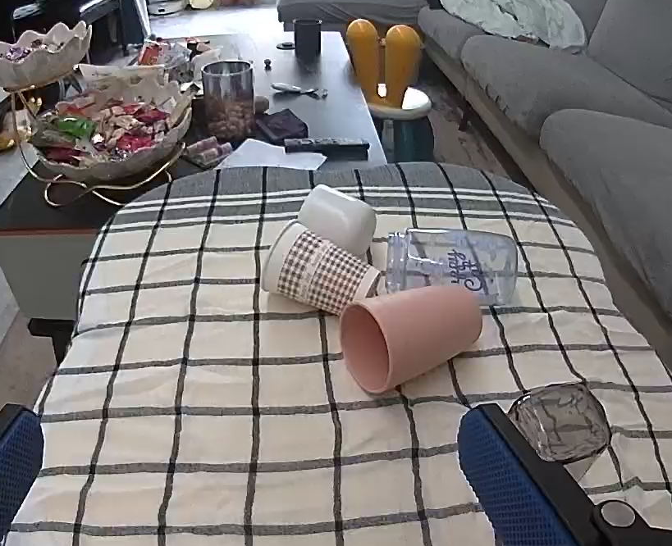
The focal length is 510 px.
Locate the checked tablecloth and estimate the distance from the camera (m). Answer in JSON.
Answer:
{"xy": [225, 445], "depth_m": 0.350}

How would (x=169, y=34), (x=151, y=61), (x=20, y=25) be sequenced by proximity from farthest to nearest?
1. (x=169, y=34)
2. (x=20, y=25)
3. (x=151, y=61)

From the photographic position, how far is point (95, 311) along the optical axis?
1.451ft

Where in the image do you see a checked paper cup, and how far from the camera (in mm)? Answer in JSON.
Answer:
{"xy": [321, 270], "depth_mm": 432}

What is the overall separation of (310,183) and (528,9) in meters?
1.807

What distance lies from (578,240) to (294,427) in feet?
1.374

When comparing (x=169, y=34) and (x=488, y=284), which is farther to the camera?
(x=169, y=34)

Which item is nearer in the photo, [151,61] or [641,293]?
[641,293]

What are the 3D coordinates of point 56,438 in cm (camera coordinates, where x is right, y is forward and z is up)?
(-21.3, 33.4, -13.2)

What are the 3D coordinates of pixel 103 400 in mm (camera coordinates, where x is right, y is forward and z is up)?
(-184, 367, -105)

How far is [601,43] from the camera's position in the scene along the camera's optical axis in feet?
5.459

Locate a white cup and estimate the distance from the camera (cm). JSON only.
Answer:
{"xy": [335, 215], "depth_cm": 48.9}

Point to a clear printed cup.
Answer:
(452, 263)

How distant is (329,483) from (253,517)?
0.191ft

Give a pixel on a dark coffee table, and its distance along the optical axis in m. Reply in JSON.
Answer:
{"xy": [349, 115], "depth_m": 1.050}

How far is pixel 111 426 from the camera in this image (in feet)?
1.148

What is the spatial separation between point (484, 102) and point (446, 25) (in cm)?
52.5

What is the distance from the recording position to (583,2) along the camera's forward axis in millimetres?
1800

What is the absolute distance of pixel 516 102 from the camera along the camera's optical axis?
133.7 centimetres

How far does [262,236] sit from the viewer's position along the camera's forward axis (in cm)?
54.8

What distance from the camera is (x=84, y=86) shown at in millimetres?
828

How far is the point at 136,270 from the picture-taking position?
492 millimetres

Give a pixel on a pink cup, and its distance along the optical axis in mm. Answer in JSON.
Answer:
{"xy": [410, 335], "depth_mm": 368}
